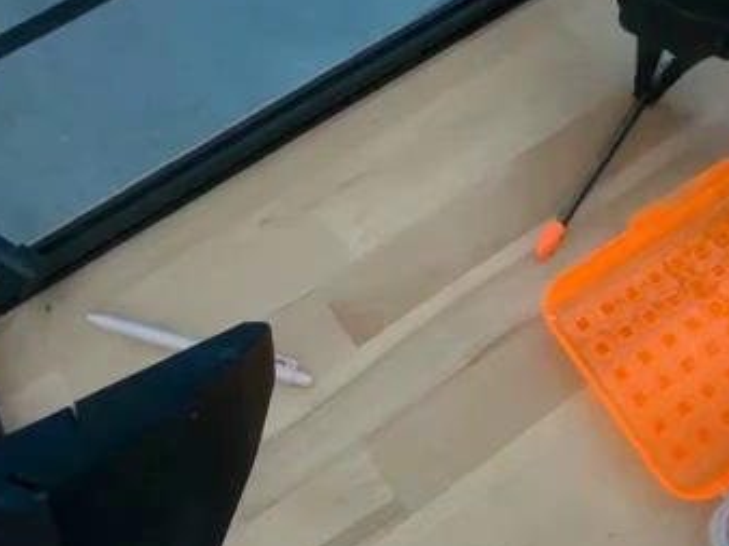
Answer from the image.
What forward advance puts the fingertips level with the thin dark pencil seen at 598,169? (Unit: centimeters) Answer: 33.6 cm.
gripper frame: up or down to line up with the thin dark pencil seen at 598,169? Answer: Down.
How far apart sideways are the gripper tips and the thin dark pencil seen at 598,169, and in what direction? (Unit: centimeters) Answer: 7.7 cm to the right.
